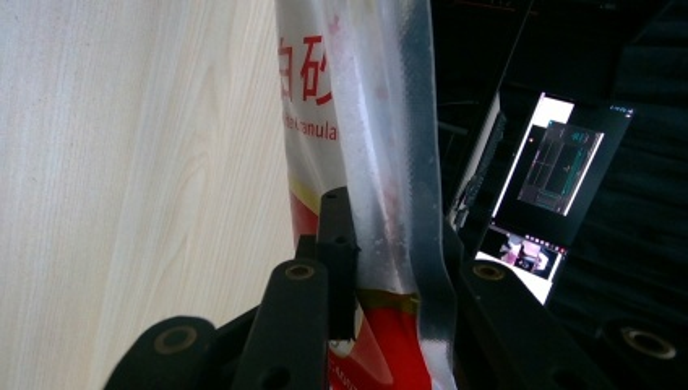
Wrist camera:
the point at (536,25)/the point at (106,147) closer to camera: the point at (106,147)
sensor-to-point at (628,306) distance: 1.71 meters
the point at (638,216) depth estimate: 1.66 meters
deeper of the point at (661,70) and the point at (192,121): the point at (661,70)
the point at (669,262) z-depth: 1.64 meters
